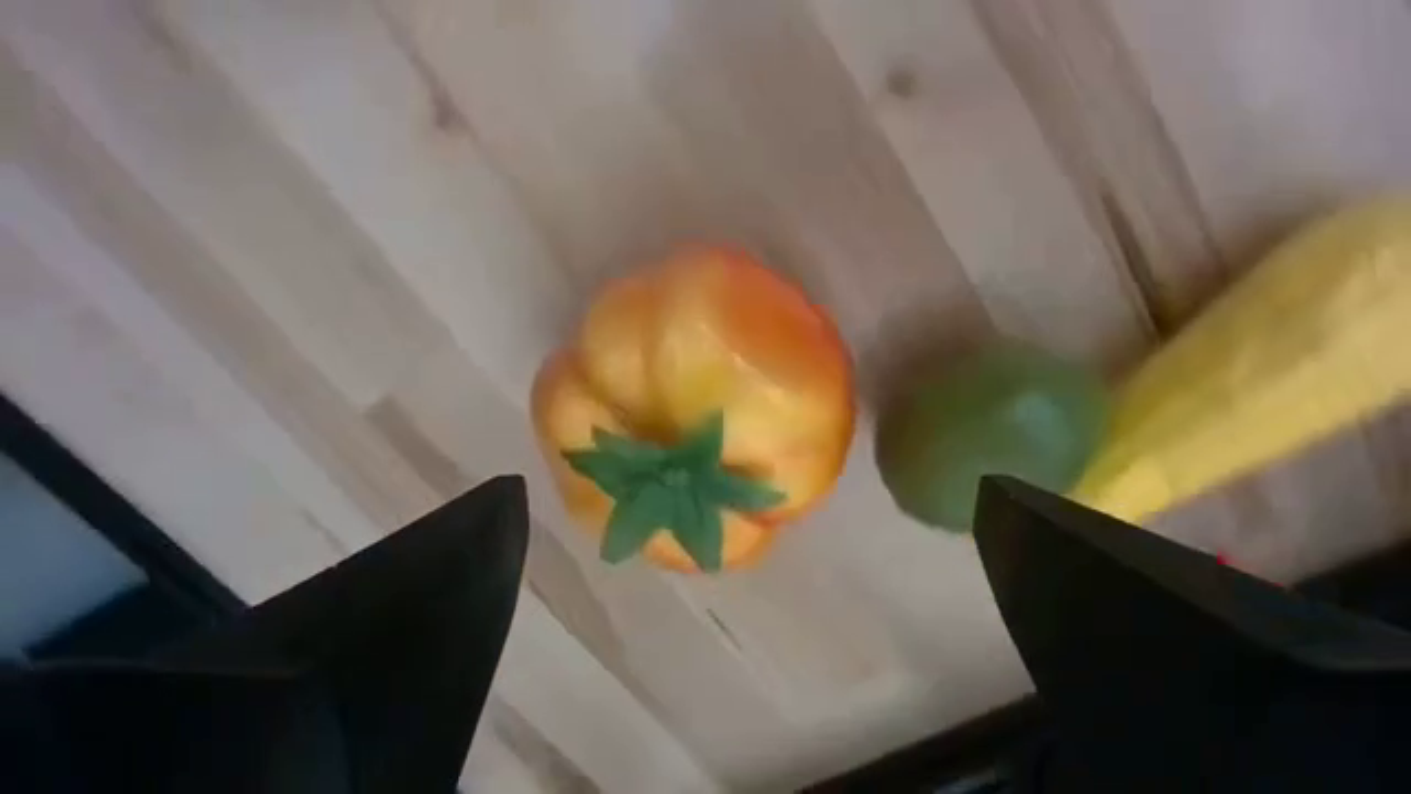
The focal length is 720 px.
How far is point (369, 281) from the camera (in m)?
0.211
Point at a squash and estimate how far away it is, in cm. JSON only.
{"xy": [1257, 367], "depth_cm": 16.9}
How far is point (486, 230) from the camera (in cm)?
20.2
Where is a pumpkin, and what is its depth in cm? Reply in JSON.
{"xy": [695, 409], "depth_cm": 15.4}
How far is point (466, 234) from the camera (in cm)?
20.3
